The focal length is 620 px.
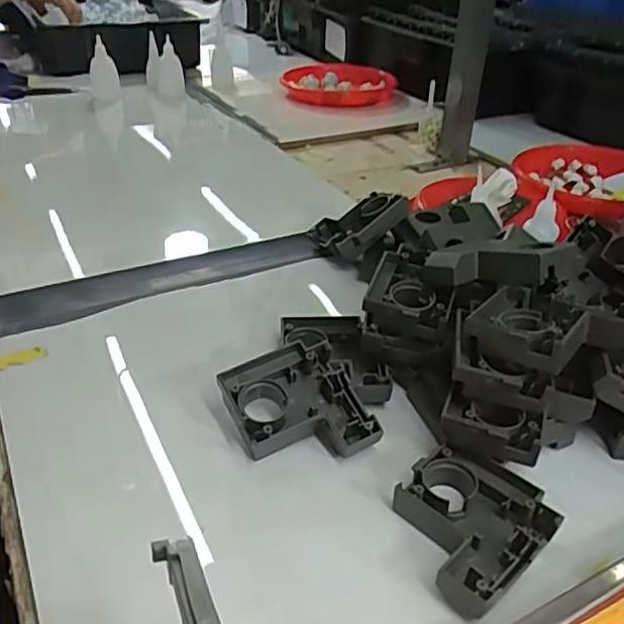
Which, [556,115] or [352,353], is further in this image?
[556,115]

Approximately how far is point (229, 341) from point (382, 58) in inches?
36.39

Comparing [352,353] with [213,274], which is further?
[213,274]

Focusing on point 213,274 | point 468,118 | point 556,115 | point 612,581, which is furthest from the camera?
point 556,115

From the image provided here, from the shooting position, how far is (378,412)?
426 mm

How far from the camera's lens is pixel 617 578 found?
0.305 meters

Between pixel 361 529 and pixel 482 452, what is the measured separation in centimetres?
8.2

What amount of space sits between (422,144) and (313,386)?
0.583 metres

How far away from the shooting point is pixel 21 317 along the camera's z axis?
19.77 inches

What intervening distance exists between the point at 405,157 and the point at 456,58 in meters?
0.156

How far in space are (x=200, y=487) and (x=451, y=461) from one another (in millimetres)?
148

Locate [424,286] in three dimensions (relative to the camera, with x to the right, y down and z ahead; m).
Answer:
(0.078, -0.018, 0.434)

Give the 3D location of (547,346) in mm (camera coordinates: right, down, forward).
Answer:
(131, 19, 347)

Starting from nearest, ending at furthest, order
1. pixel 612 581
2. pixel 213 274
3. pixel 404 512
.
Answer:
pixel 612 581, pixel 404 512, pixel 213 274

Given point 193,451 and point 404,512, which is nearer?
point 404,512

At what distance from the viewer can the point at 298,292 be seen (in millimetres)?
538

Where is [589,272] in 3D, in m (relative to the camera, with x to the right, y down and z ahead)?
(0.209, -0.030, 0.472)

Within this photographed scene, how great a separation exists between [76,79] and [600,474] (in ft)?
3.796

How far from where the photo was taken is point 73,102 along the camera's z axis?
1.117 m

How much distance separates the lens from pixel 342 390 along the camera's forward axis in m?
0.403

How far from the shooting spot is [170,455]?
391mm

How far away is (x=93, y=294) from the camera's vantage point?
534mm

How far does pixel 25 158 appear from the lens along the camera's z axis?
1.291 meters
